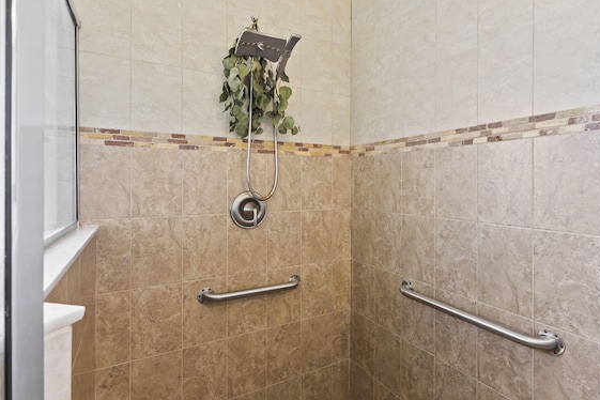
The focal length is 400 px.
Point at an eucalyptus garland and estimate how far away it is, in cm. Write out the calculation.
Location: (260, 93)
Edges: (233, 43), (279, 133)
Span in pixels = √((279 - 233)² + (133 - 43)²) = 101 px
True span ≈ 42.8 cm
Depth = focal length × true span / span in pixels = 400 × 42.8 / 101 = 169.5 cm
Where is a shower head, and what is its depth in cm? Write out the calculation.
Location: (260, 45)
Edges: (237, 42), (285, 48)
Span in pixels = √((285 - 237)² + (48 - 42)²) = 48 px
True span ≈ 18.7 cm
Depth = focal length × true span / span in pixels = 400 × 18.7 / 48 = 155.8 cm
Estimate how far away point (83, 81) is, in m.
1.446
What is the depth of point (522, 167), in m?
1.233
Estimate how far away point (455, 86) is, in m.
1.440
